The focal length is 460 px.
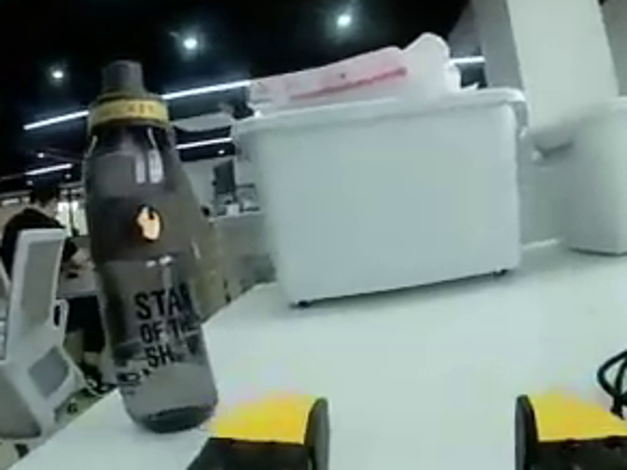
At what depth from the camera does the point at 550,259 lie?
28.17 inches

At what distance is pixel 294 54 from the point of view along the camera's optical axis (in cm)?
481.9

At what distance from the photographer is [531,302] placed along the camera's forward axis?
465mm

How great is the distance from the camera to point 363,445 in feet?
0.785

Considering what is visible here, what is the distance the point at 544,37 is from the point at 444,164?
2584 mm

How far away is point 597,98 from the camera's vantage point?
2476 mm

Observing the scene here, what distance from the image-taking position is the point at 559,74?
250.1 centimetres

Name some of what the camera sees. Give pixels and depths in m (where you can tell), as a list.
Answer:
- dark water bottle [143,255]
- white desktop [429,365]: 0.348 m

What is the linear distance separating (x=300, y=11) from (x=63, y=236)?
340.0cm

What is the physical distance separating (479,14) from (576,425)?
3705 millimetres

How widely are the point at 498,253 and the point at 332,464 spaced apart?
500mm

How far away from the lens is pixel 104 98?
285 millimetres

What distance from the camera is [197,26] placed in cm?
403.7

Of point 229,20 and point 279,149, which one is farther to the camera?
point 229,20

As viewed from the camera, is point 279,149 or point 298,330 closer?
point 298,330

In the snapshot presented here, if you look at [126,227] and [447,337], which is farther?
[447,337]

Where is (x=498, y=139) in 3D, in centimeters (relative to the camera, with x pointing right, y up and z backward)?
(26.4, 13.7, -60.4)

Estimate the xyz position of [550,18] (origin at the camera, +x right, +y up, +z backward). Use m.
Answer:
(1.544, 1.453, -2.494)
